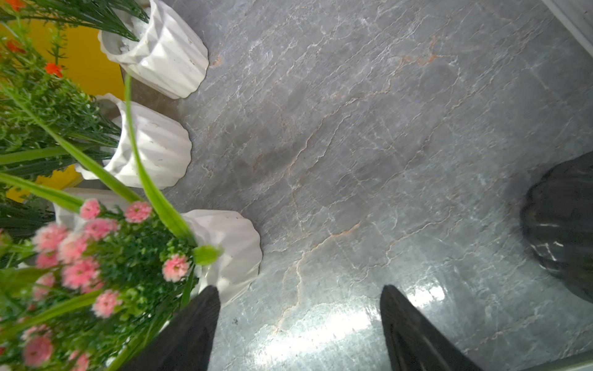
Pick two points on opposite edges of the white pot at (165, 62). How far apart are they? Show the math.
Real size ≈ 8.6 cm
Edge pixels: (131, 75), (186, 24)
Apparent size = √((186 - 131)² + (75 - 24)²) = 75 px
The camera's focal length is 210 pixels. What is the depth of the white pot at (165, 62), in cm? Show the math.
Distance = focal length · real size / apparent size = 210 · 8.6 / 75 = 24.1 cm
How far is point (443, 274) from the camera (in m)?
0.18
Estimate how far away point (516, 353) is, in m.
0.16
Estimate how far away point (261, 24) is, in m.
0.27
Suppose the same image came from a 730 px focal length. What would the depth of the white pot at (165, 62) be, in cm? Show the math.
Distance = focal length · real size / apparent size = 730 · 8.6 / 75 = 83.7 cm
